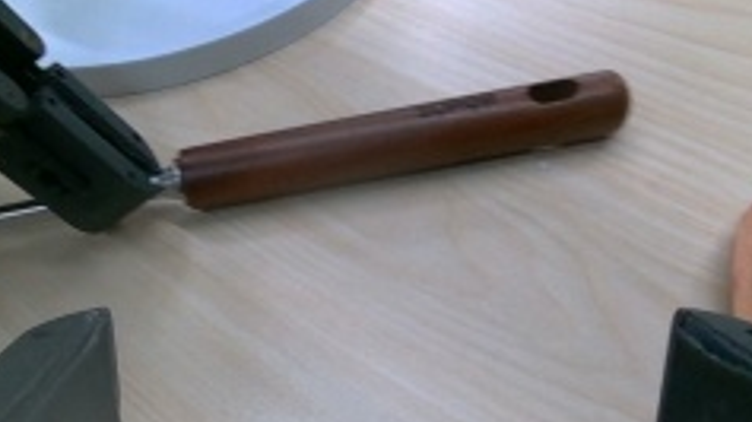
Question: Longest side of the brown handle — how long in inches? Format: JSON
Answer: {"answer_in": 4.8}

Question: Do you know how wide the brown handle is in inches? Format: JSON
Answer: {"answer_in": 0.7}

